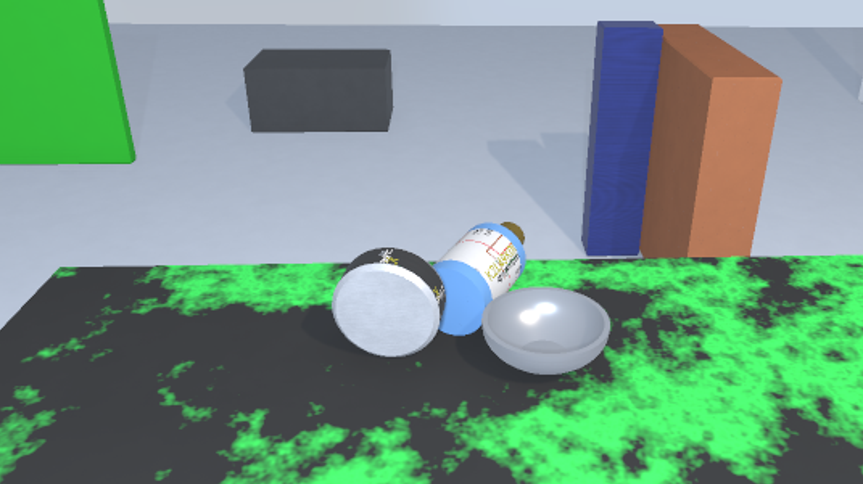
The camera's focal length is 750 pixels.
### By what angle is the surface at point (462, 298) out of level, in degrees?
90

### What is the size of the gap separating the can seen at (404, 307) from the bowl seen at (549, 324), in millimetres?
31

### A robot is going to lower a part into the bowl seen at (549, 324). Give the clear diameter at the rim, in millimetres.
91

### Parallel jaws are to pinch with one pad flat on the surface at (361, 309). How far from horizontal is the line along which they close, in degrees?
0

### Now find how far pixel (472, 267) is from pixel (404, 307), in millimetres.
69

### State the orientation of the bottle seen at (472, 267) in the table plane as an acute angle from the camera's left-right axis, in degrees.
63

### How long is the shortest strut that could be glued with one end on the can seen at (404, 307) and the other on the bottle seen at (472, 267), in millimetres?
8

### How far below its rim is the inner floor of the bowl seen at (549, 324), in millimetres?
33

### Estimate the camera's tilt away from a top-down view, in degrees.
63

